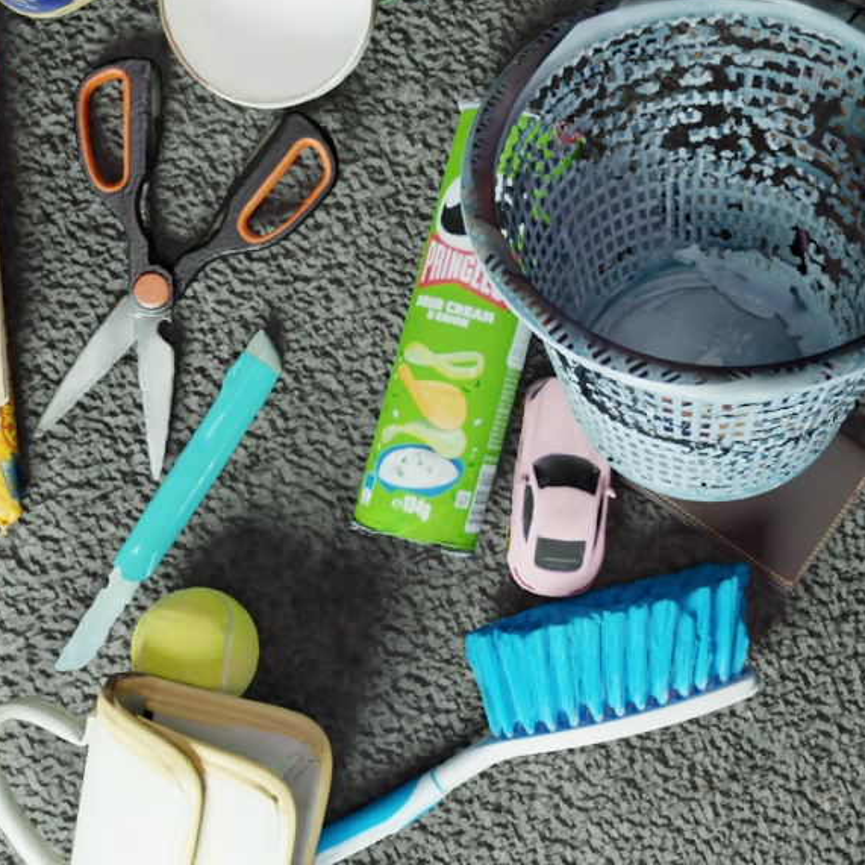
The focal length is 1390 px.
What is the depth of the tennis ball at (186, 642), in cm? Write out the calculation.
Edges: (137, 622), (259, 650)
Actual size across the view: about 6.6 cm
Size in the image = sqrt((259 - 137)^2 + (650 - 622)^2) = 125 px
Depth = focal length * actual size / size in the image = 1390 * 6.6 / 125 = 73.4 cm
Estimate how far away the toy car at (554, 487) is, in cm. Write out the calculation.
Edges: (557, 378), (537, 595)
Actual size across the view: about 12.0 cm
Size in the image = sqrt((557 - 537)^2 + (595 - 378)^2) = 218 px
Depth = focal length * actual size / size in the image = 1390 * 12.0 / 218 = 76.5 cm
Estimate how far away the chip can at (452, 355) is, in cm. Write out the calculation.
Edges: (472, 102), (362, 530)
Actual size across the view: about 23.6 cm
Size in the image = sqrt((472 - 362)^2 + (530 - 102)^2) = 442 px
Depth = focal length * actual size / size in the image = 1390 * 23.6 / 442 = 74.2 cm
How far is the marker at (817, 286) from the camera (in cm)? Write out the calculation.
Edges: (818, 190), (831, 383)
Actual size across the view: about 11.1 cm
Size in the image = sqrt((831 - 818)^2 + (383 - 190)^2) = 193 px
Depth = focal length * actual size / size in the image = 1390 * 11.1 / 193 = 79.9 cm
